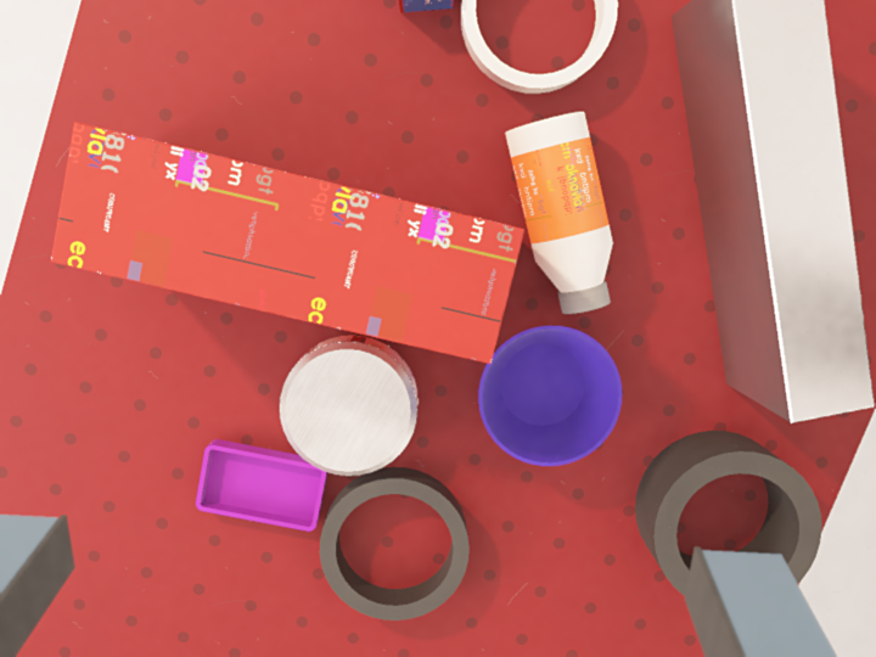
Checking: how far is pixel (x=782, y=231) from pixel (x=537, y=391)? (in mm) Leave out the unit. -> 180
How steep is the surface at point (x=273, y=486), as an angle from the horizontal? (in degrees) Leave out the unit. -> 0
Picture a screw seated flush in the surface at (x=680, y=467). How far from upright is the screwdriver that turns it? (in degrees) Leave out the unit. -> 89
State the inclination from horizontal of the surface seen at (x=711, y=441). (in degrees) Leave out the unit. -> 90
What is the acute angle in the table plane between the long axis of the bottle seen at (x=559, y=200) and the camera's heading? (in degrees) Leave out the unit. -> 10
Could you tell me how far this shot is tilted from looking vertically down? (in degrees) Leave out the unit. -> 8
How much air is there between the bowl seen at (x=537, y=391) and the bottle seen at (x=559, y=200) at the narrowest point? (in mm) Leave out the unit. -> 10
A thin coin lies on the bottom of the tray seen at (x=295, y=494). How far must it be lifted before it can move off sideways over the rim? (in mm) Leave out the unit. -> 10
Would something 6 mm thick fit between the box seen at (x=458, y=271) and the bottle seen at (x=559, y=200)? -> yep
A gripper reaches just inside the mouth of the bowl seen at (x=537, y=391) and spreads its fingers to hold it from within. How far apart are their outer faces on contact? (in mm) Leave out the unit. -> 83
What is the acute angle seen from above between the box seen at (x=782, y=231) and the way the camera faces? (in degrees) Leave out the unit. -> 7
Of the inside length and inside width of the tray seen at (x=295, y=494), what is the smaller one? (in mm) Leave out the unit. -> 39
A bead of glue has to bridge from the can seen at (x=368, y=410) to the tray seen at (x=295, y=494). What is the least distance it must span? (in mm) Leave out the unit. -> 4
